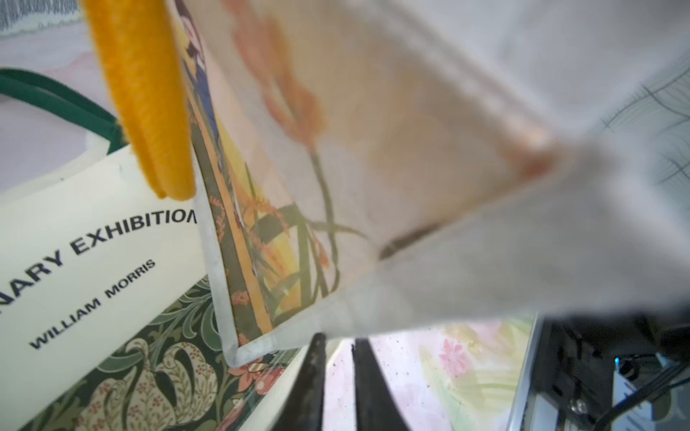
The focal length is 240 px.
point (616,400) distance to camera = 24.0 centimeters
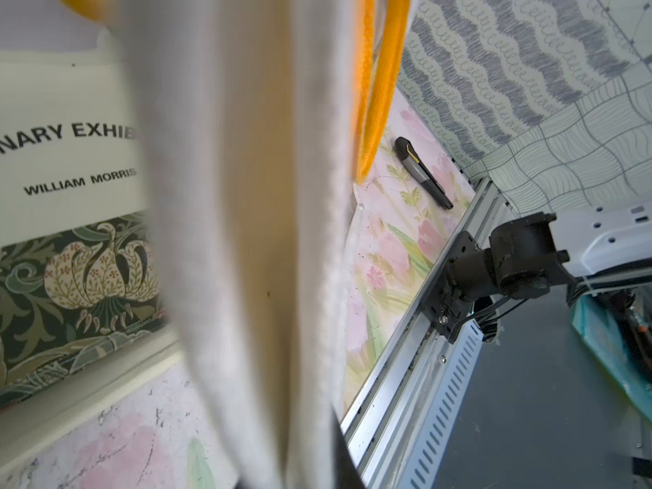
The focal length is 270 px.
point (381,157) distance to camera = 48.5 centimeters
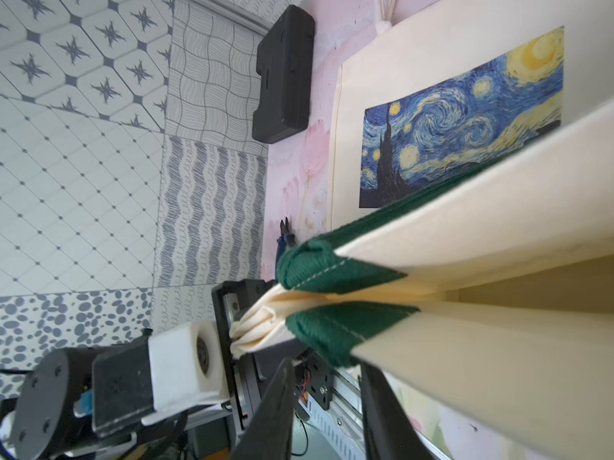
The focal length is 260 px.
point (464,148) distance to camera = 26.9 centimeters
